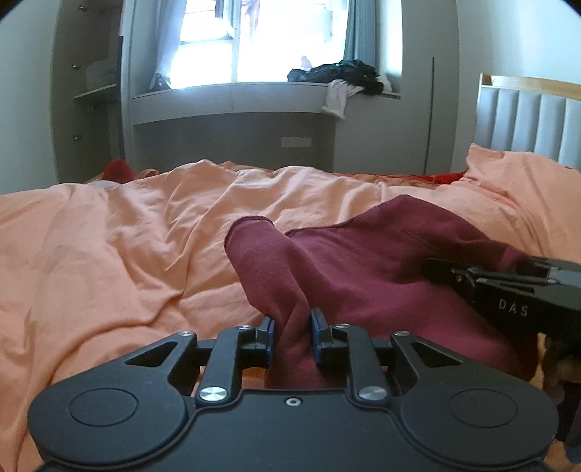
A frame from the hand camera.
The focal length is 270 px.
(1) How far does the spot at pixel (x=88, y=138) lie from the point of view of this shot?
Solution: approximately 148.9 cm
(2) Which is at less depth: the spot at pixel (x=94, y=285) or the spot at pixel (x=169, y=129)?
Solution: the spot at pixel (x=94, y=285)
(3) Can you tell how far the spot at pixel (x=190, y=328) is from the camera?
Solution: approximately 26.8 cm
